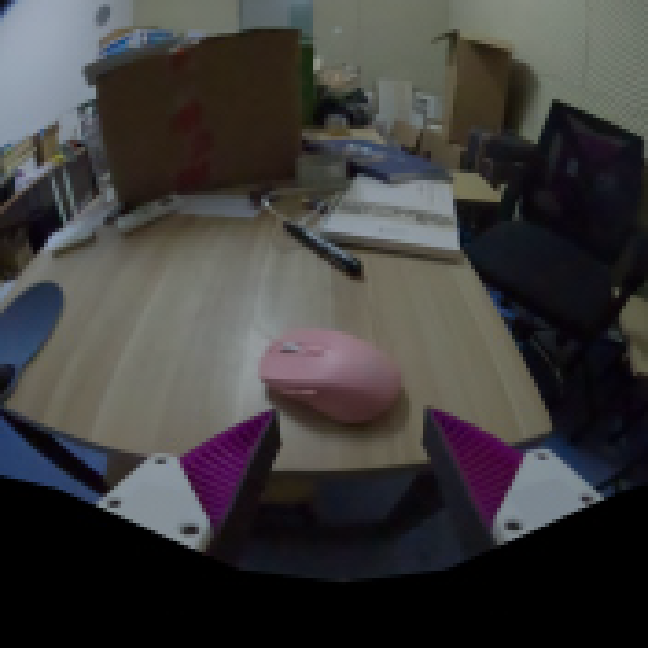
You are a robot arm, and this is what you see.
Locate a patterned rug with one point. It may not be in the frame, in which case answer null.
null
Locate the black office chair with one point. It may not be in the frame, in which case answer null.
579,219
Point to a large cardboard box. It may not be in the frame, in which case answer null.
200,112
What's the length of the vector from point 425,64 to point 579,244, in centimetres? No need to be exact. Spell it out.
three hundred fifteen centimetres
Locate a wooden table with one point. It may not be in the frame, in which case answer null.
152,322
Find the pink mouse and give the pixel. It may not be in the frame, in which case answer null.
333,373
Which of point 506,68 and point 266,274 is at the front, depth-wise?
point 266,274
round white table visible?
no
